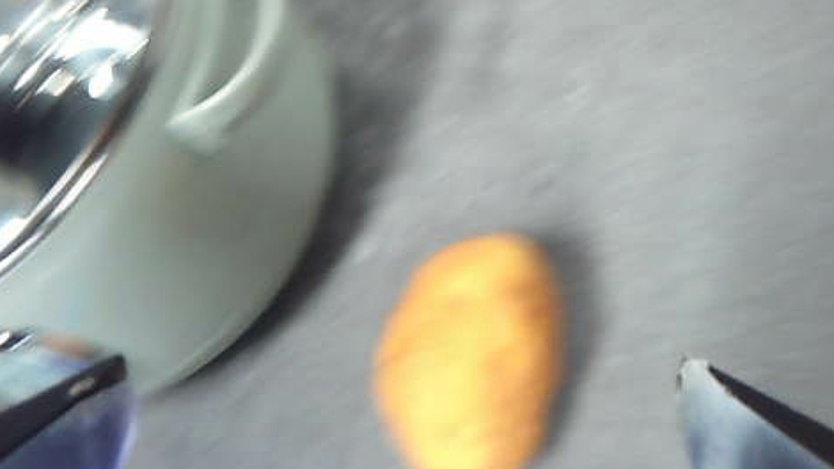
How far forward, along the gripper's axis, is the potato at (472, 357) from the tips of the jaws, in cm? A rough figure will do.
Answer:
Approximately 12 cm
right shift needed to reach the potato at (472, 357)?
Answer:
Yep
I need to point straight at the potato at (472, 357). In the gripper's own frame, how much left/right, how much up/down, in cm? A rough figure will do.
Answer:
2 cm to the right; 7 cm down
